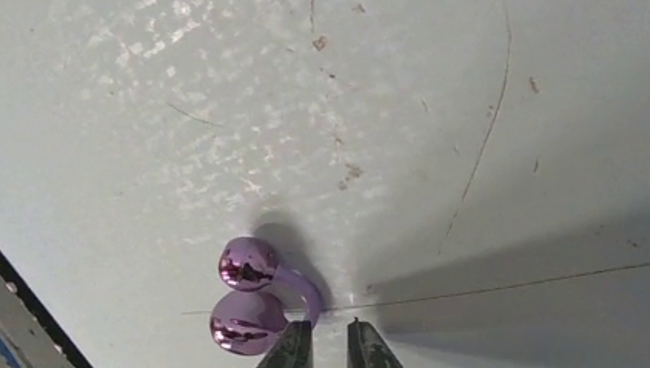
Q: The surface at (635, 91) nearer to the lens than the surface at (473, 290)? (yes/no)
A: Yes
Q: Which is closer to the camera if you compare the surface at (324, 136) and the surface at (599, 148)?
A: The surface at (599, 148)
Q: please estimate depth for the surface at (174, 299)
A: 19.6 cm
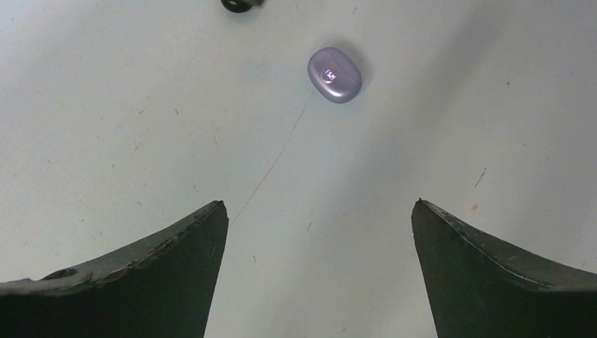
Q: The surface at (101, 118) nearer to the lens than the surface at (573, 271)? (yes/no)
A: No
Q: please estimate depth for the surface at (528, 46)
A: 40.6 cm
